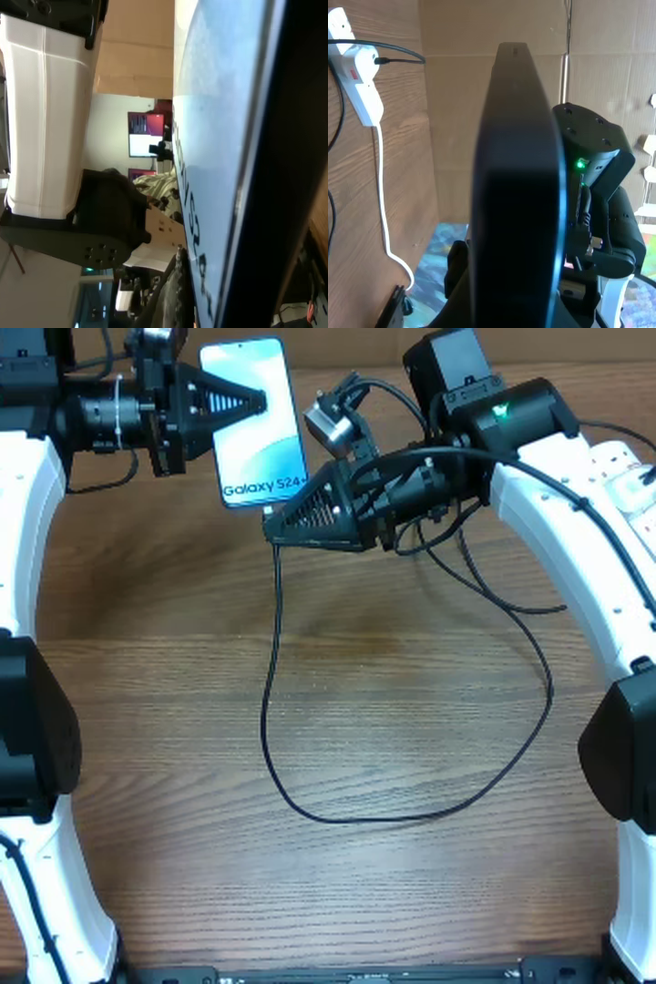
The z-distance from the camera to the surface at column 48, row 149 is 25 cm.
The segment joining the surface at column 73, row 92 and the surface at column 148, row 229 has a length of 18 cm.
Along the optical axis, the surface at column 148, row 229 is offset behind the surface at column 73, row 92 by 12 cm.
